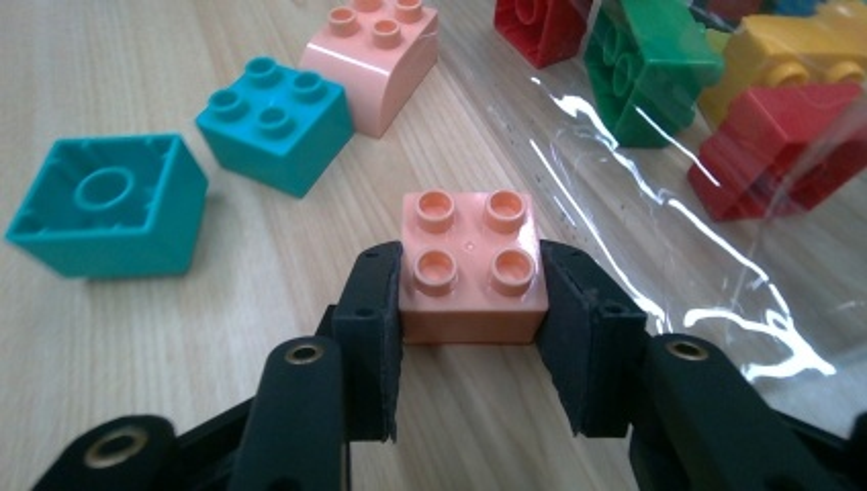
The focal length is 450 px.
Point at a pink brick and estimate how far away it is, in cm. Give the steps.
Position in the image: (473, 293)
Edge pixels: (401, 266), (540, 266)
Apparent span = 540 - 401 = 139 px
Actual span ~ 2.6 cm
Distance from the camera = focal length * actual span / apparent span = 450 * 2.6 / 139 = 8.4 cm
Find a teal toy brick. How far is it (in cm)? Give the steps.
Position in the image: (107, 219)
Edge pixels: (106, 138), (106, 277)
Apparent span = 277 - 138 = 139 px
Actual span ~ 3.6 cm
Distance from the camera = focal length * actual span / apparent span = 450 * 3.6 / 139 = 11.7 cm
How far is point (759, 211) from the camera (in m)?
0.125
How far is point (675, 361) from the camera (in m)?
0.062
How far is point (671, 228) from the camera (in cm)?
12.7
